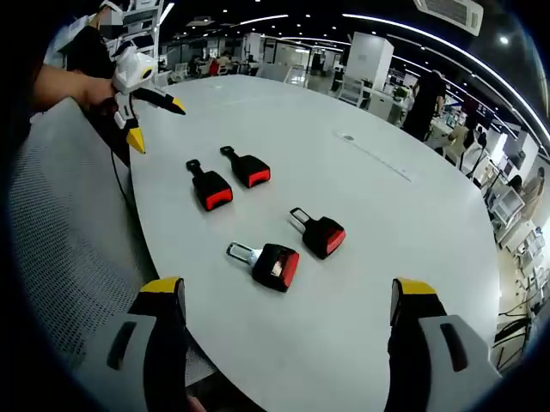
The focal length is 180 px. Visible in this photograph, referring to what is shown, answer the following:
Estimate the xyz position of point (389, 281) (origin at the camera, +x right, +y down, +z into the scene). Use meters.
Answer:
(0.171, 0.119, 0.229)

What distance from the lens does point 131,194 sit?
0.279 m

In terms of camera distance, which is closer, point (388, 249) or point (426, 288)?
point (426, 288)

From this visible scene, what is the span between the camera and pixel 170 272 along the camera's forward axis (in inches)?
7.66

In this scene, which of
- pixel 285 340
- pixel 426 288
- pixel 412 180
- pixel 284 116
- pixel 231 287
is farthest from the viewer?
pixel 284 116

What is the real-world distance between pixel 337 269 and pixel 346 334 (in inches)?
3.77

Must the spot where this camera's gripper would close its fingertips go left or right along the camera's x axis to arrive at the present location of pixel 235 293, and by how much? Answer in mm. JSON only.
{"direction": "left", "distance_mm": 58}

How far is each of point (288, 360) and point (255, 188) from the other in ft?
0.917

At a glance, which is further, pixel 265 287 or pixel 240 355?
pixel 265 287

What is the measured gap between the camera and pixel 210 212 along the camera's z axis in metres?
0.276

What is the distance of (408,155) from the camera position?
2.154 feet

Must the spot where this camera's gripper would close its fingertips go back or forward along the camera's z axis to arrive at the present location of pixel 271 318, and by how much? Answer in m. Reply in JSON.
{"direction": "forward", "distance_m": 0.055}

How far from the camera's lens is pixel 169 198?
0.282 metres

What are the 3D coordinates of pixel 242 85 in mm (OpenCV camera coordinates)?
(-232, -748, 934)

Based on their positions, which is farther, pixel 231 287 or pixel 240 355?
pixel 231 287

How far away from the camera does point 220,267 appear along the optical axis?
216mm

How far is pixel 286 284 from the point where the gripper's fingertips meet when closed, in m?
0.080

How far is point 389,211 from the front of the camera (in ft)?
1.147

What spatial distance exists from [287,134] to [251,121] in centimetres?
13.1

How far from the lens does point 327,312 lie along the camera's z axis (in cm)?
19.3

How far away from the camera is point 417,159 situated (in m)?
0.665

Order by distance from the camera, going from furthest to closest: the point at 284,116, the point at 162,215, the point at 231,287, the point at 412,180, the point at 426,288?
the point at 284,116
the point at 412,180
the point at 162,215
the point at 231,287
the point at 426,288

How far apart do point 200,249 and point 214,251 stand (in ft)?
0.067

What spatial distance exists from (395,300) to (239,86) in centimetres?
117.3

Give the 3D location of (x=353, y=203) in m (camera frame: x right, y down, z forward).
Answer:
(0.147, -0.004, 0.345)

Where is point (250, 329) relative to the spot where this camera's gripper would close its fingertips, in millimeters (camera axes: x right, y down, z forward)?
(-37, 76, 42)

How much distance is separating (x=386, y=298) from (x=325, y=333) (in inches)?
4.33
